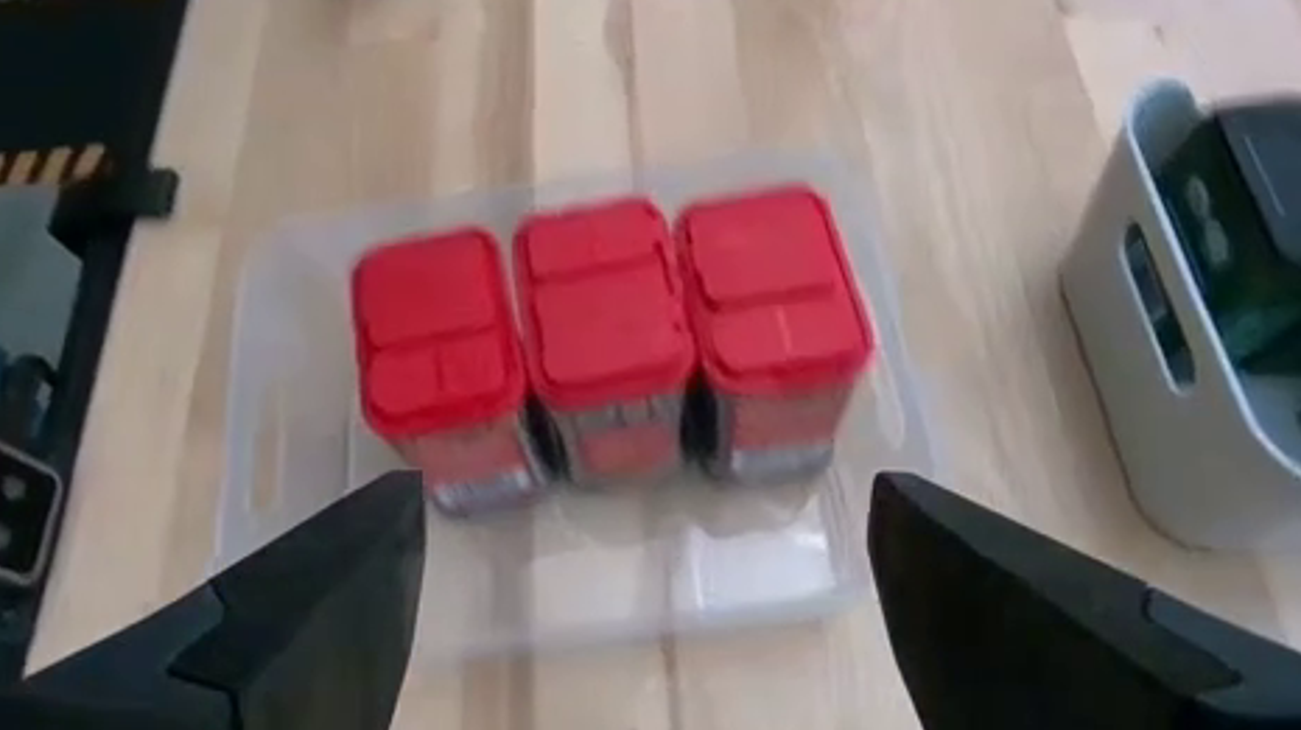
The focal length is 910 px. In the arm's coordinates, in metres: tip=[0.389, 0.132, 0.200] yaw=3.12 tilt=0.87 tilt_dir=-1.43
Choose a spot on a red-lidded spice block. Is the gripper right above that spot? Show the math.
Red-lidded spice block: at (784, 331)
Spot straight below the gripper: (720, 714)
Gap right in the picture ≈ 0.027 m
Gap up in the picture ≈ 0.089 m
Picture right, in the arm's axes = (cos(yaw), sin(yaw)) = (cos(3.12), sin(3.12)) = (-1.000, 0.022)
Picture up, in the arm's axes = (-sin(yaw), cos(yaw)) = (-0.022, -1.000)
Move = gap right × picture right + gap up × picture up = 0.027 × (-1.000, 0.022) + 0.089 × (-0.022, -1.000) = (-0.029, -0.088) m
Target = tip + move = (0.389, 0.132) + (-0.029, -0.088) = (0.360, 0.044) m
Length of the move = √((-0.029)² + (-0.088)²) = 0.093 m
Lined up (within 0.02 m)? 0.093 ≥ 0.02, so no
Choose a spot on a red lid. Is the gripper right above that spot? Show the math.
Red lid: at (440, 367)
Spot straight below the gripper: (720, 714)
Gap right in the picture ≈ -0.069 m
Gap up in the picture ≈ 0.083 m
Picture right, in the arm's axes = (cos(yaw), sin(yaw)) = (cos(3.12), sin(3.12)) = (-1.000, 0.022)
Picture up, in the arm's axes = (-sin(yaw), cos(yaw)) = (-0.022, -1.000)
Move = gap right × picture right + gap up × picture up = -0.069 × (-1.000, 0.022) + 0.083 × (-0.022, -1.000) = (0.067, -0.085) m
Target = tip + move = (0.389, 0.132) + (0.067, -0.085) = (0.456, 0.047) m
Length of the move = √(0.067² + (-0.085)²) = 0.108 m
Lined up (within 0.02 m)? 0.108 ≥ 0.02, so no
